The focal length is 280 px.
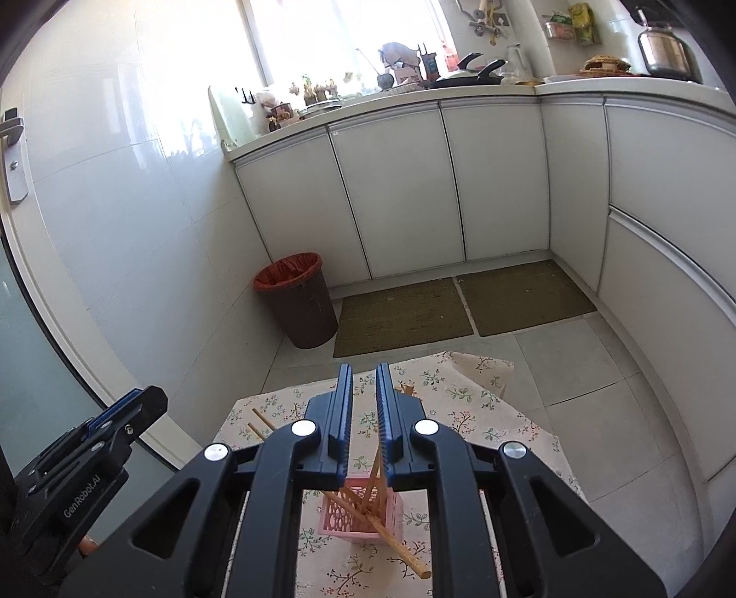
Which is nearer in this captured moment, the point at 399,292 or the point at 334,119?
the point at 334,119

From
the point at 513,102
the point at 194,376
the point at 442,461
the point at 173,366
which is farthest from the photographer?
the point at 513,102

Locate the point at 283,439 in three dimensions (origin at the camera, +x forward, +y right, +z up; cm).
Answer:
(7.2, -2.3, -3.8)

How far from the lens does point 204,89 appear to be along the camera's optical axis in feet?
2.39

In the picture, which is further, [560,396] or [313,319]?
[313,319]

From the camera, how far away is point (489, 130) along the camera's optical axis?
0.81 meters

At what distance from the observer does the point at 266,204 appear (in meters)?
1.04

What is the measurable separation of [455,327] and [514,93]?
35.51 inches

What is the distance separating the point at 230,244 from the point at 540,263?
1.28m

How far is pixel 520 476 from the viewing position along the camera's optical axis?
0.170ft

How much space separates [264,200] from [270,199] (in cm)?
2.7

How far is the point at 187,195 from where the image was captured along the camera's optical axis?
2.286ft

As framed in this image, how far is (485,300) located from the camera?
3.359 feet

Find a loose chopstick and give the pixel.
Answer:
(262, 418)

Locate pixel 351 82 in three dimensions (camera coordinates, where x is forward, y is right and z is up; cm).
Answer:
(120.9, -6.7, 121.8)

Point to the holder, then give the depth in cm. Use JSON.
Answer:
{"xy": [361, 508], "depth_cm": 26.9}

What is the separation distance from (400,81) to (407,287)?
109.0 cm

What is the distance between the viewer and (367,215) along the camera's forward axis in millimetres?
1048

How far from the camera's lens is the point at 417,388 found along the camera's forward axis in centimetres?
46.9
